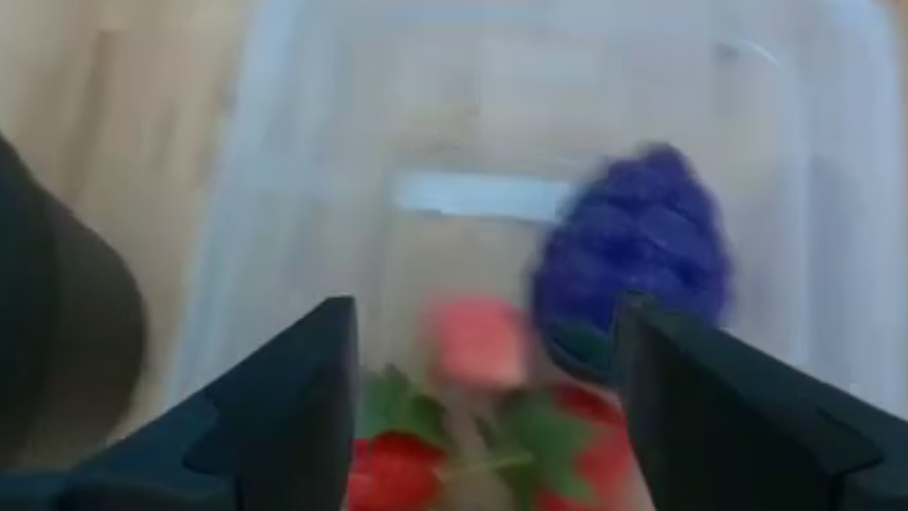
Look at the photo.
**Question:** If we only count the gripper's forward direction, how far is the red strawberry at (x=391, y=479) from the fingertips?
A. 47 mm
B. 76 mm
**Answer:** A

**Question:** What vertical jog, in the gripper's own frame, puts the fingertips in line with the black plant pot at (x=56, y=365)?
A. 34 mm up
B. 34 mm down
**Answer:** B

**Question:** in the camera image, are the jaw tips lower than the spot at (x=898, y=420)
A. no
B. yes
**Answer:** A

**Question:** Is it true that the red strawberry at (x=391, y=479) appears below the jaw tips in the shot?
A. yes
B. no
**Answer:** A

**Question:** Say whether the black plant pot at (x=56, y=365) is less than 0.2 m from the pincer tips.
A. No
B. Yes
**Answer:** B

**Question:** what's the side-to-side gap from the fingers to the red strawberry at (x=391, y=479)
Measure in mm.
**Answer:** 15 mm left

